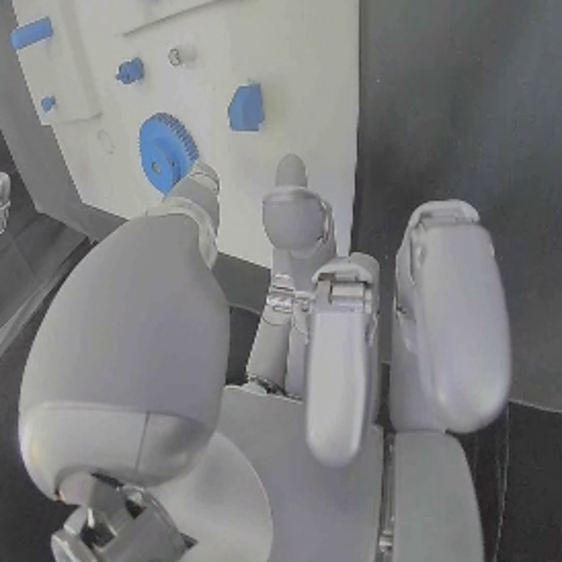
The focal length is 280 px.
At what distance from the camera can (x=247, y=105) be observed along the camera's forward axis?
0.434ft

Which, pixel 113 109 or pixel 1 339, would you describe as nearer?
pixel 113 109

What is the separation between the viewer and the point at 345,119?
13.2 cm

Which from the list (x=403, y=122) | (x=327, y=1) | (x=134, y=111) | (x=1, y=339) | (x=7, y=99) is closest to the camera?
(x=327, y=1)

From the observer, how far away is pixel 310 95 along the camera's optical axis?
132 mm

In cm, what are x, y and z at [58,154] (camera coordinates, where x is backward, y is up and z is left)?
(-30.2, 14.1, 32.2)

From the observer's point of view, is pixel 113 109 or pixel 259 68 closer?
pixel 259 68

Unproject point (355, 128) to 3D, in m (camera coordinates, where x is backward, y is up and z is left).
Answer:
(-0.132, 0.061, -0.040)

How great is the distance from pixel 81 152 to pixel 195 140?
0.671 feet

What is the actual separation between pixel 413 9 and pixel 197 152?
6.07 inches

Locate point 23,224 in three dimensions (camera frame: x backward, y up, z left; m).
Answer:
(-0.863, 0.162, 1.109)

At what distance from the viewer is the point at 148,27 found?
0.138 meters

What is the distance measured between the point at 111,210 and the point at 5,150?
100.4cm

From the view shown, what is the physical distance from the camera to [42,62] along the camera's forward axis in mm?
182

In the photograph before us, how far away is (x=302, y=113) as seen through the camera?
14.0cm

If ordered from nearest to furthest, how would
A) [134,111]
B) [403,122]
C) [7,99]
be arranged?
[403,122], [134,111], [7,99]

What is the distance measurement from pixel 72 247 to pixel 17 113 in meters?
0.987

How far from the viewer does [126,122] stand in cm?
20.2

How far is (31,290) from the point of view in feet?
3.120

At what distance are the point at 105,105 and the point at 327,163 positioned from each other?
0.678 feet

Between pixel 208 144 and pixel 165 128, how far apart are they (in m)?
0.034

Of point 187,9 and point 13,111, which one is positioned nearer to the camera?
point 187,9

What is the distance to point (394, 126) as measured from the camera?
5.00 inches
